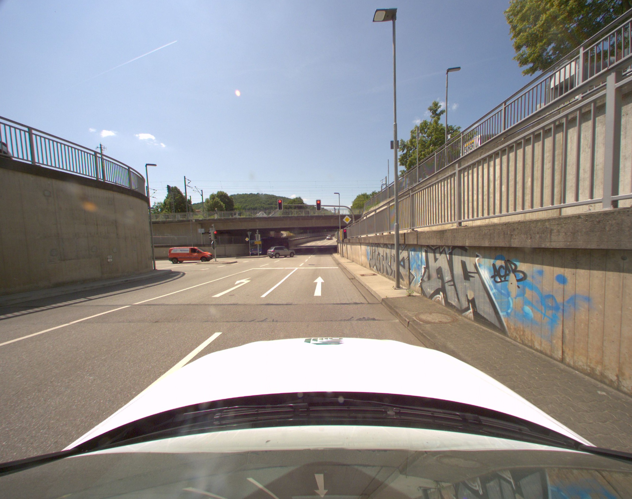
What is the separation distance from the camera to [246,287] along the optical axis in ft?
30.1

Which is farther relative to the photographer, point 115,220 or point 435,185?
point 115,220

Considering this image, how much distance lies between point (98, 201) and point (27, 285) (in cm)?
430

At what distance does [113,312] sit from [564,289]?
8.25 m

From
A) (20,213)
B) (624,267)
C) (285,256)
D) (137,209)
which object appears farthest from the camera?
(285,256)

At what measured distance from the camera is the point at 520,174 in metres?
3.16

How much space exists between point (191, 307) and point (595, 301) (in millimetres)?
7136

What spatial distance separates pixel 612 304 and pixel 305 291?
6.83 meters

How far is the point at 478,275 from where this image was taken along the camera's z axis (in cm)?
398

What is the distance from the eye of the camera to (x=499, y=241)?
3.36 meters

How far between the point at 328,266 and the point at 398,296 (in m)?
11.8

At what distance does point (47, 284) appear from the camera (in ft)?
28.2

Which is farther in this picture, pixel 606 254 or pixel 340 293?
pixel 340 293

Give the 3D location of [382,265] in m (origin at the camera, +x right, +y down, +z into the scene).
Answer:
(2.77, 0.76, 10.53)

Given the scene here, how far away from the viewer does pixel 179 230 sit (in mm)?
39750

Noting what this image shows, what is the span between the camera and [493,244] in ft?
11.3

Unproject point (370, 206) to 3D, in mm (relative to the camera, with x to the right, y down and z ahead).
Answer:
(6257, -5159, 29915)

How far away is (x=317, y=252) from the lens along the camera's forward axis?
154 feet

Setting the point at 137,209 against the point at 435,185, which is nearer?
the point at 435,185

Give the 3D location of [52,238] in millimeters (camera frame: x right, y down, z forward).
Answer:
(-9986, -351, 8820)

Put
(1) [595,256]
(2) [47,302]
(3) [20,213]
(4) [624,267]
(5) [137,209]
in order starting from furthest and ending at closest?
1. (5) [137,209]
2. (3) [20,213]
3. (2) [47,302]
4. (1) [595,256]
5. (4) [624,267]

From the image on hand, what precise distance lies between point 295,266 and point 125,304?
1319cm

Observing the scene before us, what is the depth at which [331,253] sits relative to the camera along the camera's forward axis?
43642mm
